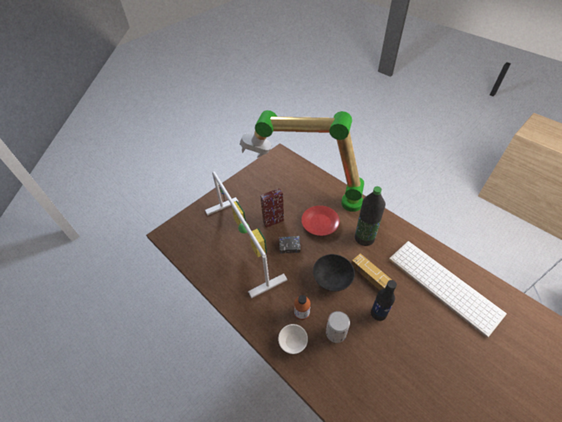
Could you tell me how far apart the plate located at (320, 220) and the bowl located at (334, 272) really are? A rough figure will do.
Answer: 0.3 meters
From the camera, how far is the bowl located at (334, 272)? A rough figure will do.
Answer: 1.4 meters
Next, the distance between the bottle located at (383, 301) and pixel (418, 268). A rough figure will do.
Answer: 0.3 meters
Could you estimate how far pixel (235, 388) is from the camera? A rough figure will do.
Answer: 2.0 meters
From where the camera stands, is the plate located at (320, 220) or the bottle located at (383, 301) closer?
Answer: The bottle
